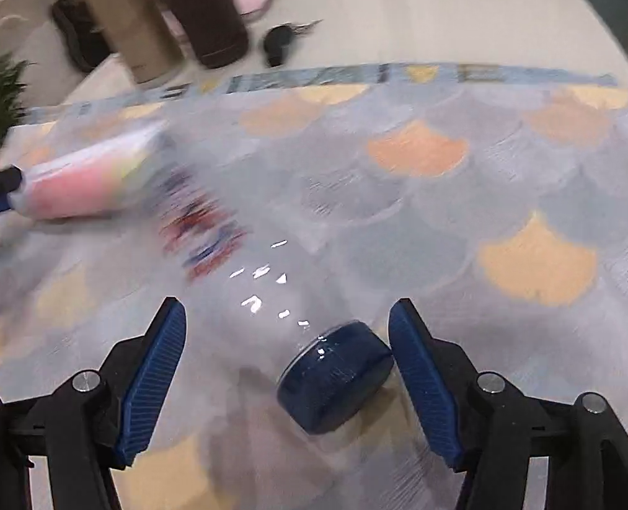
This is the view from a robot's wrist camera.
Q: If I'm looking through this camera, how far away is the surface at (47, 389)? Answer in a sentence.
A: The distance between the lens and the surface at (47, 389) is 0.175 m.
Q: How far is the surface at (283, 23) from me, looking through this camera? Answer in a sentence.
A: The distance from the camera to the surface at (283, 23) comes out to 0.372 m.
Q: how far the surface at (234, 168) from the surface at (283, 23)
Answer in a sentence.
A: The estimated distance from the surface at (283, 23) to the surface at (234, 168) is 0.244 m.
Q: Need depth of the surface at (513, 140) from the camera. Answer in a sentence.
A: Judging by eye, the surface at (513, 140) is 0.190 m from the camera.
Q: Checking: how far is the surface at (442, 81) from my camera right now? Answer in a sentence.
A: The camera depth at the surface at (442, 81) is 0.236 m.
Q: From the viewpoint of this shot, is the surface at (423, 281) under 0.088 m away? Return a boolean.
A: False
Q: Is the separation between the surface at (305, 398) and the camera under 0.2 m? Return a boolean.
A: True
